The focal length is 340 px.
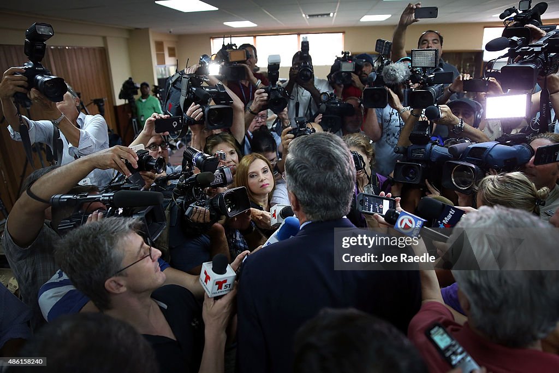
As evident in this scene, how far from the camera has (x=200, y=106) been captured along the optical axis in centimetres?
210

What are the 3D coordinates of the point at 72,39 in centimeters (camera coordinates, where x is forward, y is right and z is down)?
(568, -345, -244)

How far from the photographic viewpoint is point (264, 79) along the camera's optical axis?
166 inches

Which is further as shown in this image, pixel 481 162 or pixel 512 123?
pixel 512 123

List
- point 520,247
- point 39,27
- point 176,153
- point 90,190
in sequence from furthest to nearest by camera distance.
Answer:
point 176,153, point 39,27, point 90,190, point 520,247

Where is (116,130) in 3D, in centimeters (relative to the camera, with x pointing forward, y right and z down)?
(681, -325, -112)

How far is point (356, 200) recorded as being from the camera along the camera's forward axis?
130cm

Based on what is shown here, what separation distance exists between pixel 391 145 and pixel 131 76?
6.61m

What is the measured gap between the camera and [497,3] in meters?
5.11

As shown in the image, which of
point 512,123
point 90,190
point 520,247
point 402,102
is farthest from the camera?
point 402,102

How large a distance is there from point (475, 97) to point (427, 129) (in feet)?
4.20

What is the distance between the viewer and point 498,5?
5.33m

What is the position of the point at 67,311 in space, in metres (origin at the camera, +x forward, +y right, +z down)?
(1.11, -0.69, 0.40)

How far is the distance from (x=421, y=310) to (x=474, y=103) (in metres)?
2.25

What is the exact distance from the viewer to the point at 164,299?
1.12 m

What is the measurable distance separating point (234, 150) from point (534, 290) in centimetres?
187

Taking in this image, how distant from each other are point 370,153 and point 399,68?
699 mm

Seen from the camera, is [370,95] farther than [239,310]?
Yes

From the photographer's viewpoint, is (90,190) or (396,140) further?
(396,140)

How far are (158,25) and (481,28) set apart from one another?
749 centimetres

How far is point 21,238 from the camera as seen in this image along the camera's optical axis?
1.31 meters

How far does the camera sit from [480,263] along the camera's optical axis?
713mm

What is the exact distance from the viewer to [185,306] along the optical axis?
113cm
